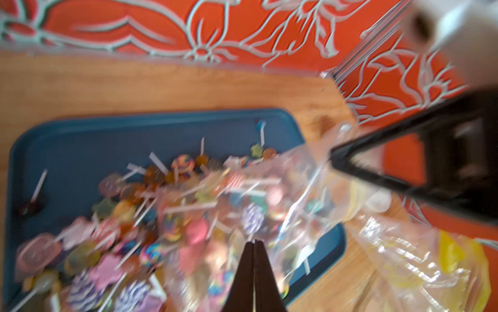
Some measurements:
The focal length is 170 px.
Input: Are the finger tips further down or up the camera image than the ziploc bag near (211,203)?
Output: down
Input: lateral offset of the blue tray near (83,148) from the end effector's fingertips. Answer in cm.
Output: left 19.0 cm
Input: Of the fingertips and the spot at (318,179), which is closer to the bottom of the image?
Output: the fingertips
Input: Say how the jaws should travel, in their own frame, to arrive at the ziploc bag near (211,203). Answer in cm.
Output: left 4.1 cm; down 3.8 cm; forward 7.5 cm
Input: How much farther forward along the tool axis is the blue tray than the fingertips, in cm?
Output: 11.4 cm
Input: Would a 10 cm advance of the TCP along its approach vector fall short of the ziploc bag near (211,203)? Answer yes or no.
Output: no
